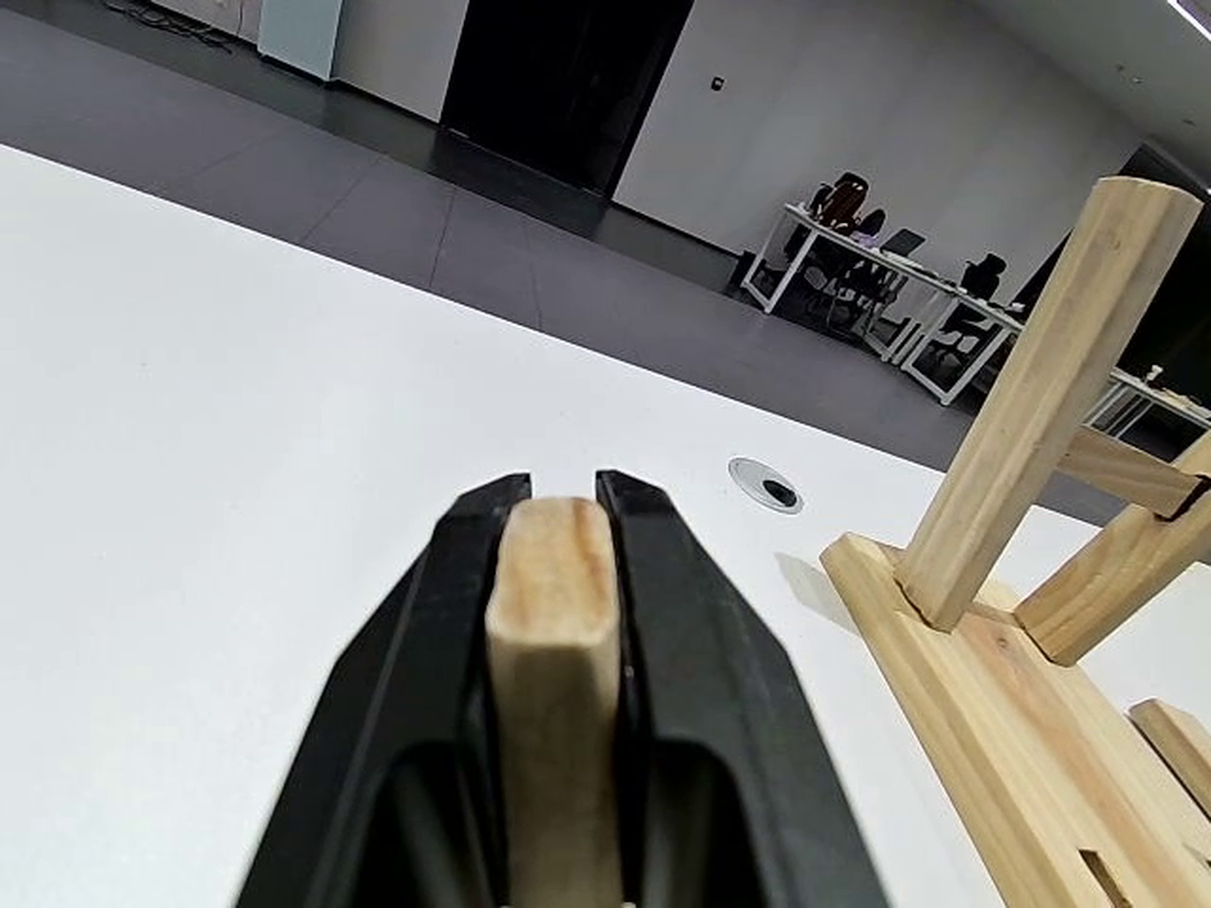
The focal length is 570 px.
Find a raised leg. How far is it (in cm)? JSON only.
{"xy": [555, 644], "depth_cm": 5.9}
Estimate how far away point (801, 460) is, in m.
0.501
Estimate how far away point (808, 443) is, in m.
0.543
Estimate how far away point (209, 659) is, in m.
0.170
